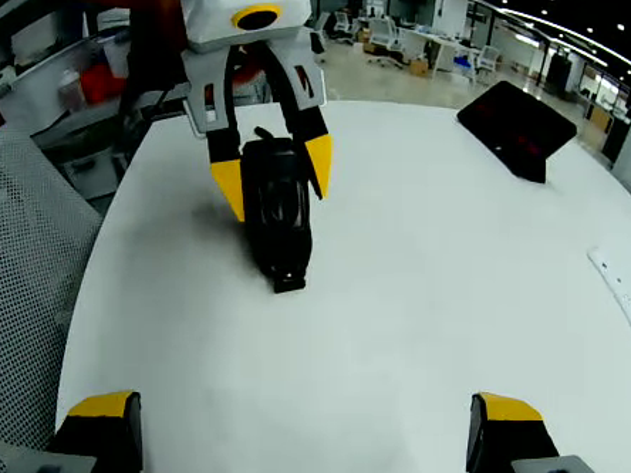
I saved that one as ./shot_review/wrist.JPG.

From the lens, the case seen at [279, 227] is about 8.0 in away.
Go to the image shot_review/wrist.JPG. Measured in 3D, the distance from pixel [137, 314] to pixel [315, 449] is 6.4 in.
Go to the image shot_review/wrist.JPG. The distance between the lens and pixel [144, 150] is 15.2 in.
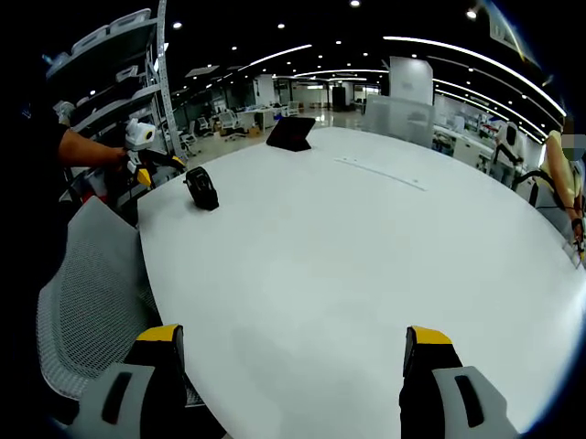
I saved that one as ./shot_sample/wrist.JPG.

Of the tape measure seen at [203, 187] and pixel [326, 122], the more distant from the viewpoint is pixel [326, 122].
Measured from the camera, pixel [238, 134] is 162.7 in away.
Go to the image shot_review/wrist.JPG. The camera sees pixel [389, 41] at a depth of 142.8 in.
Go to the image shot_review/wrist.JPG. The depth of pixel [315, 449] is 5.5 in.
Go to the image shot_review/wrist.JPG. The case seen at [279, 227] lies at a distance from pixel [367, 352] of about 4.1 in.
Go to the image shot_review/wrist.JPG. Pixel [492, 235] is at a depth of 10.8 in.
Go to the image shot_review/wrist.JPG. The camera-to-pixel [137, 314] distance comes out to 7.7 in.
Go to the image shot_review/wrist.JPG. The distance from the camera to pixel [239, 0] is 4.6 in.
